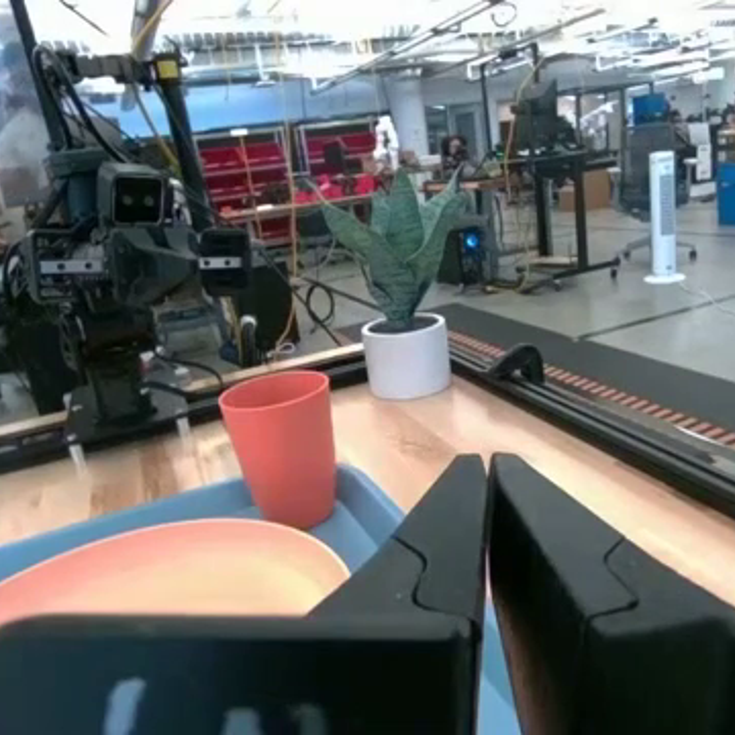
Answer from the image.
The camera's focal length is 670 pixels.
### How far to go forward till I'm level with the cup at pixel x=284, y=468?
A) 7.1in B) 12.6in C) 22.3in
B

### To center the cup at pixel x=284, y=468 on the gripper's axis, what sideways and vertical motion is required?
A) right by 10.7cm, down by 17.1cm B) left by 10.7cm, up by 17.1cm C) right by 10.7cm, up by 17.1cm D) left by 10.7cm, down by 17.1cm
D

